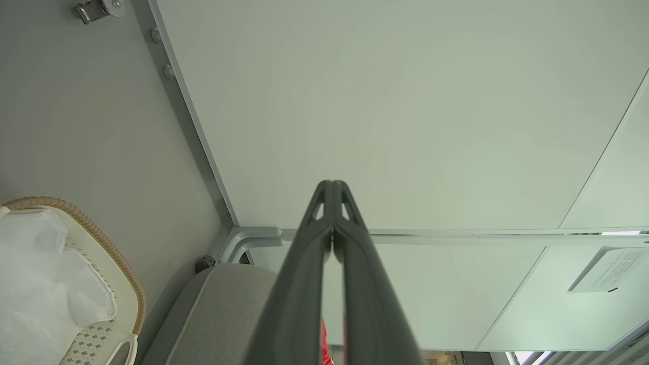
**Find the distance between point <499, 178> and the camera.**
The camera is 31.0 in from point <499, 178>.

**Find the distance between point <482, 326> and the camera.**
It's roughly 50.8 in from the lens.

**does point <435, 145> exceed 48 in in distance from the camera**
no

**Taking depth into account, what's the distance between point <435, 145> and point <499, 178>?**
It's about 10.0 in.

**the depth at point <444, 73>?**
Close to 24.5 in.

